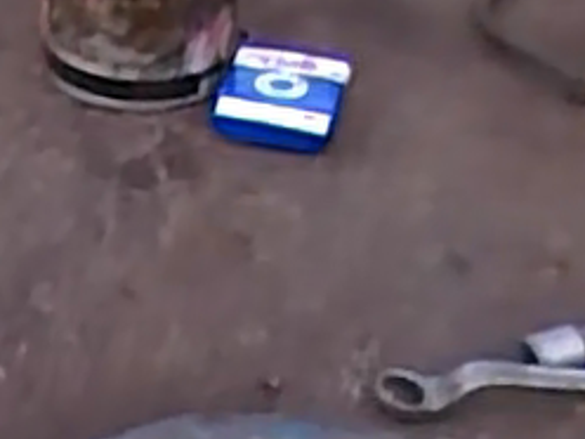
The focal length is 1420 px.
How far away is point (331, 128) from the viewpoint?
783mm

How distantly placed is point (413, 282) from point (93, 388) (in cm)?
17.4

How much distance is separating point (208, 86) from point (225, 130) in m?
0.038

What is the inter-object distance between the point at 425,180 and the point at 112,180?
0.546ft

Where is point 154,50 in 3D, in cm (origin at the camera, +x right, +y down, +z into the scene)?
(-7.6, -9.3, 78.1)

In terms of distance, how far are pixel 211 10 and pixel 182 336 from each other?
198 mm

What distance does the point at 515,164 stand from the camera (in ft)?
2.552

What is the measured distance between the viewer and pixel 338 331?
0.689 meters

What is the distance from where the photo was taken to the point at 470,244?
73.3cm

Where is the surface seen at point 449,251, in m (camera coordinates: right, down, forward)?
(0.077, 0.016, 0.732)

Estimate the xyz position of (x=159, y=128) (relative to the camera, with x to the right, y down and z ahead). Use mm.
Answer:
(-74, -51, 792)

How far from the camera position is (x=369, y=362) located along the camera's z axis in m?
0.660

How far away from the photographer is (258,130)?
78.2 centimetres

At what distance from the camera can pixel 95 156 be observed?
0.770 meters

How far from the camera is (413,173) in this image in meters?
0.777

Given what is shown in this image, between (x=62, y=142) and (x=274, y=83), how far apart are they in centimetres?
12.2

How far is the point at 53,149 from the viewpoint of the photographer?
2.530 feet
